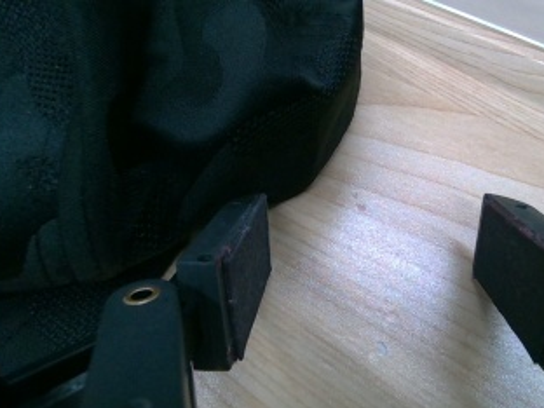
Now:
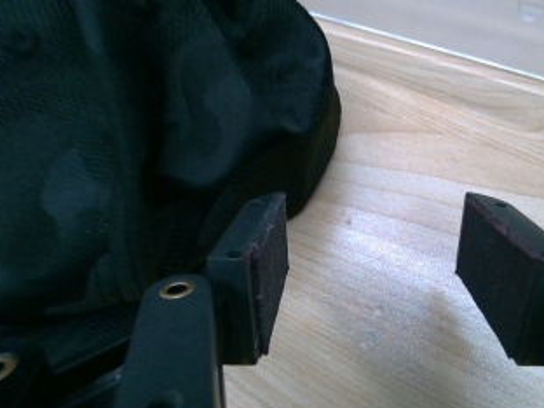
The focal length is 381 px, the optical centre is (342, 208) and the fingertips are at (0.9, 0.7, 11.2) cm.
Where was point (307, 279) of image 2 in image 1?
[309, 271]
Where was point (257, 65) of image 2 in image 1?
[273, 1]
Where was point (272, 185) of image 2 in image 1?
[280, 152]
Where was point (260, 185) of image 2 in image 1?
[265, 150]
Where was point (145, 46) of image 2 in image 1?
out of view
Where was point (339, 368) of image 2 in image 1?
[341, 383]
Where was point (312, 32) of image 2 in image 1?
out of view
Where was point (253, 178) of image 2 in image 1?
[258, 140]
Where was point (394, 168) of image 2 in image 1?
[419, 149]
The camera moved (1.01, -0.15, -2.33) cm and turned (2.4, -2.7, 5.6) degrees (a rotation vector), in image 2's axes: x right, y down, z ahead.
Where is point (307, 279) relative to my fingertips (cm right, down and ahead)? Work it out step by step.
In image 1: (309, 271)
Lens distortion: small
With the camera's turn undone = (309, 271) rotated by (-2.4, 2.7, -5.6) degrees = (334, 289)
Disparity in x = 334 - 307 = 27 px
Pixels from centre = 334 - 342 = -8 px
Depth = (focal length × move right - pixels from centre × move ahead) / disparity = (381 × 1.01 - (-8) × (-2.33)) / 27 = (384.81 - 18.64) / 27 = 366.17 / 27 = 13.6 cm
Right of the camera = (x - centre x) × depth / focal length = (307 - 342) × 13.6 / 381 = -1.2 cm
Down from the camera = (y - centre y) × depth / focal length = (279 - 208) × 13.6 / 381 = 2.5 cm
From the fingertips = (right, down, depth) - fingertips = (-1.2, 2.5, 13.6) - (0.9, 0.7, 11.2) = (-2.1, 1.8, 2.4) cm
Is that point where the fingertips would close? no
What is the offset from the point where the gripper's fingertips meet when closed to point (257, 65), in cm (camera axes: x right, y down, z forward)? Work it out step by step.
In image 1: (273, 1)
Lens distortion: small
With the camera's turn undone = (273, 1) rotated by (-2.4, 2.7, -5.6) degrees = (274, 29)
Disparity in y = 29 - 65 = -36 px
Pixels from centre = 29 - 208 = -179 px
Depth = (focal length × move down - pixels from centre × move ahead) / disparity = (381 × (-0.15) - (-179) × (-2.33)) / (-36) = (-57.15 - 417.07) / (-36) = -474.22 / (-36) = 13.2 cm
Right of the camera = (x - centre x) × depth / focal length = (257 - 342) × 13.2 / 381 = -2.9 cm
Down from the camera = (y - centre y) × depth / focal length = (65 - 208) × 13.2 / 381 = -5.0 cm
From the fingertips = (right, down, depth) - fingertips = (-2.9, -5.0, 13.2) - (0.9, 0.7, 11.2) = (-3.8, -5.7, 2.0) cm
Is that point where the fingertips would close? no
